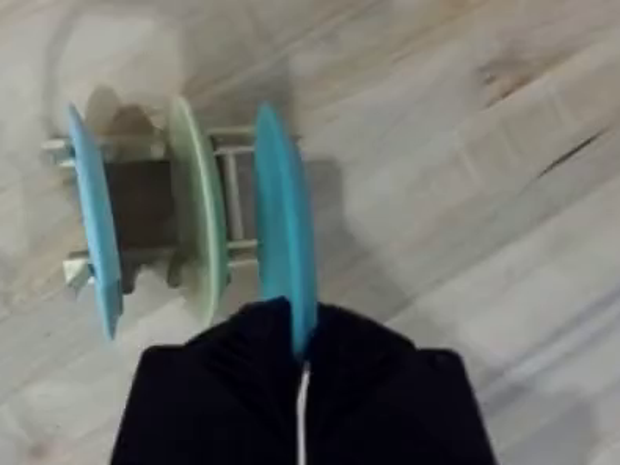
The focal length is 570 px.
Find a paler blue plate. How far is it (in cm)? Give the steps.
Location: (90, 220)
Endpoints: (83, 121), (115, 331)
Size in the image = √((115 − 83)² + (331 − 121)²) = 212 px
Actual size ≈ 9.5 cm
Distance from the camera = focal length × actual size ÷ size in the image = 570 × 9.5 ÷ 212 = 25.5 cm
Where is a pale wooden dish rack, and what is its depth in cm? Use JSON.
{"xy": [151, 212], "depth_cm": 34.8}
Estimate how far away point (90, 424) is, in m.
0.373
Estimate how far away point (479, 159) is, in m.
0.384
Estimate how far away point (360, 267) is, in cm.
38.5
